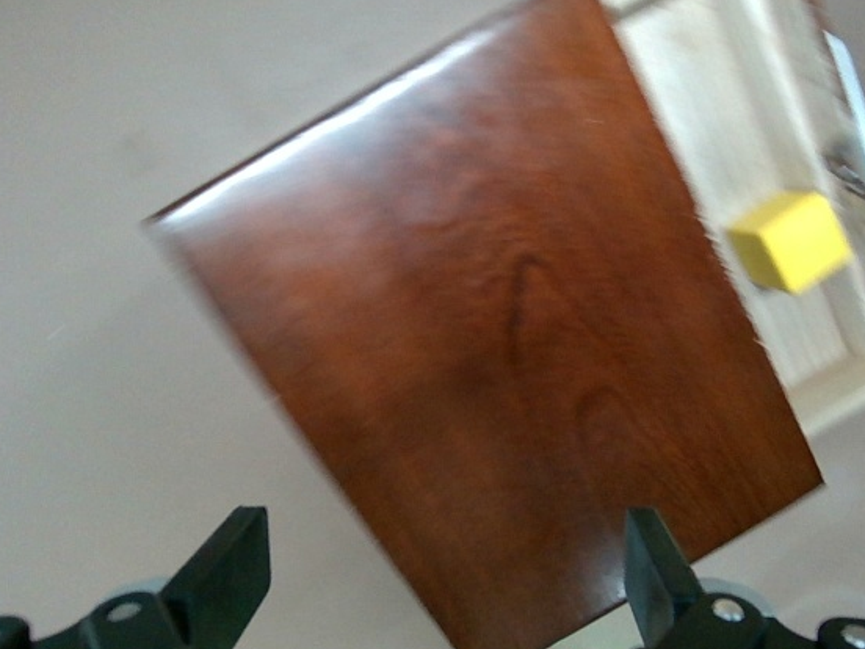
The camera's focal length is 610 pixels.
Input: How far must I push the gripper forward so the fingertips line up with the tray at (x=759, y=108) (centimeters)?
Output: 26.3 centimeters
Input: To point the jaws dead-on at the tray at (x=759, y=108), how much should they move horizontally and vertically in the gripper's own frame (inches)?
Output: Right: 7.8 inches, up: 6.8 inches
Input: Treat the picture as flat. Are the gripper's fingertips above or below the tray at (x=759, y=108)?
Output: Below
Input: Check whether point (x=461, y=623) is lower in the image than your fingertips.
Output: Yes
